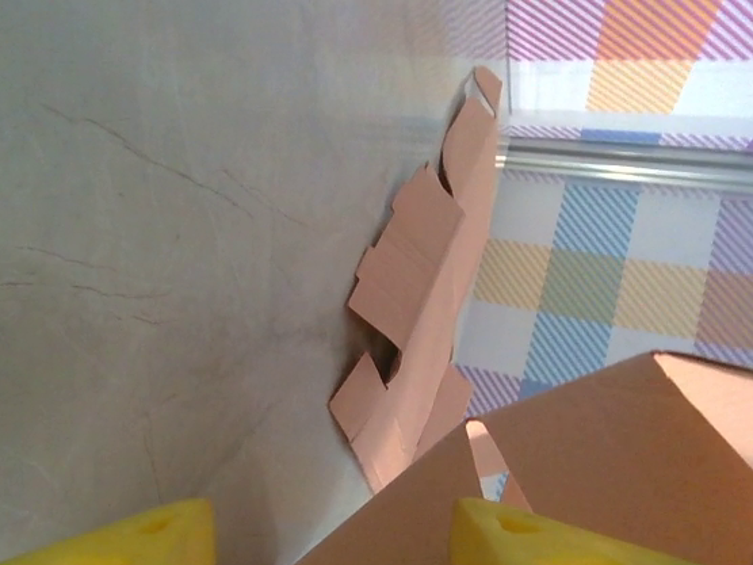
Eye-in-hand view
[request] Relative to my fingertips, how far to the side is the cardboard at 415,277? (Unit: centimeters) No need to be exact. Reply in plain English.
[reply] Laterally, the cardboard at 415,277 lies away from the gripper tips by 4 centimetres right.
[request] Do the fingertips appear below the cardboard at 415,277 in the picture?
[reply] Yes.
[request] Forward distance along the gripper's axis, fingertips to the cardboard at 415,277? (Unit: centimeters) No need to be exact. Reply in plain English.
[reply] Along the gripper's pointing direction, the cardboard at 415,277 lies ahead of the fingertips by 19 centimetres.
